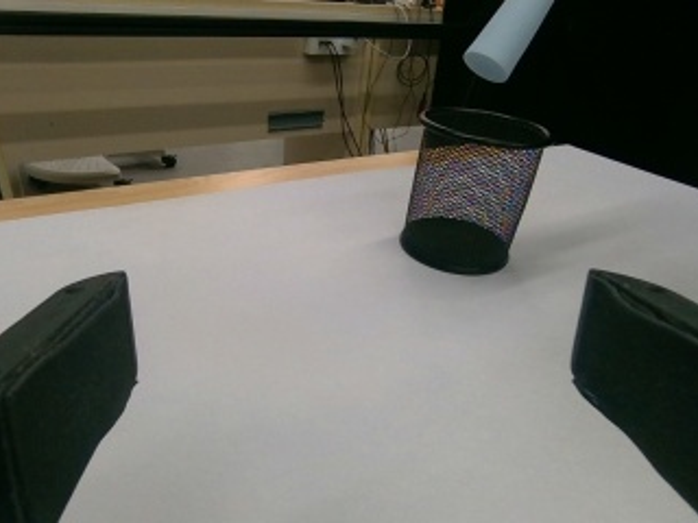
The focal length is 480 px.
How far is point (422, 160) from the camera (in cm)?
33.8
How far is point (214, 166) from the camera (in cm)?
218.4
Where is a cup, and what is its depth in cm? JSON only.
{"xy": [470, 190], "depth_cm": 31.5}
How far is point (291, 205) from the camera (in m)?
0.426
